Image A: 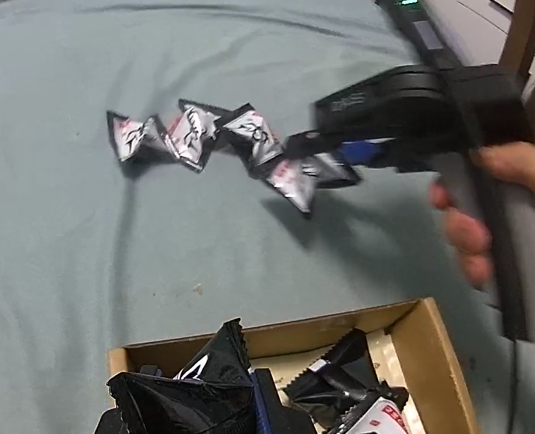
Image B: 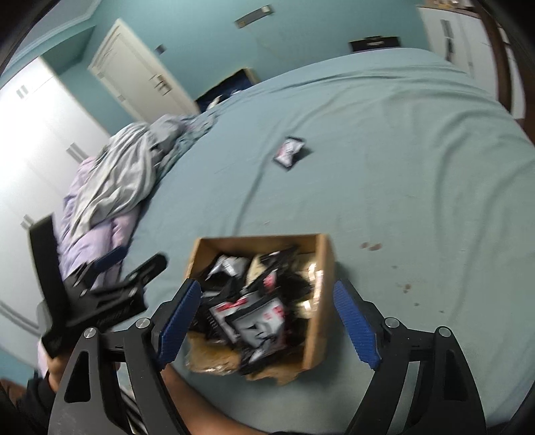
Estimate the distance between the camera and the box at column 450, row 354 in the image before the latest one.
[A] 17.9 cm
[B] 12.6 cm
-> A
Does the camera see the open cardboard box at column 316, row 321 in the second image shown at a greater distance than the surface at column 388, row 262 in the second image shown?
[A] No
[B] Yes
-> A
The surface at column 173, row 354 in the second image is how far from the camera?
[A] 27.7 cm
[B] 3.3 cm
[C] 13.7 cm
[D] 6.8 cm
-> D
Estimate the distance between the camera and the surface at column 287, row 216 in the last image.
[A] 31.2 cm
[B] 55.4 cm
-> A
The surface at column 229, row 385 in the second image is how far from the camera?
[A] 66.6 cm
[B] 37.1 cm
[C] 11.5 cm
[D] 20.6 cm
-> D
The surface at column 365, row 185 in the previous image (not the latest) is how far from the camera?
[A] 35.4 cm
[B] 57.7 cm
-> A
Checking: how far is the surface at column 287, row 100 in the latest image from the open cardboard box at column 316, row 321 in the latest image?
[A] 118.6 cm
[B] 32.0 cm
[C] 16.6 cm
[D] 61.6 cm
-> D
